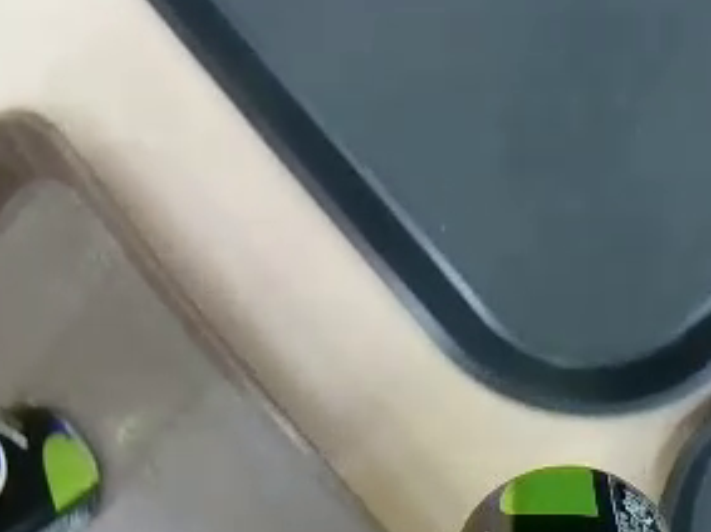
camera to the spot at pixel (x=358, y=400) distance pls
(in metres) 0.292 metres.
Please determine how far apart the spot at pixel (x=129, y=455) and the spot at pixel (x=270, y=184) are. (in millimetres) 107 millimetres.
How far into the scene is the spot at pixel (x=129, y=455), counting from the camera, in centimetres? 31.0 centimetres.
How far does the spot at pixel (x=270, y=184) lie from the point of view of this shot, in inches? 11.4 inches.
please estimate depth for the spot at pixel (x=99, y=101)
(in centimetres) 30.0 centimetres.
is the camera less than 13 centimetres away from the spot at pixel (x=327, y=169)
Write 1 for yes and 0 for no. 0
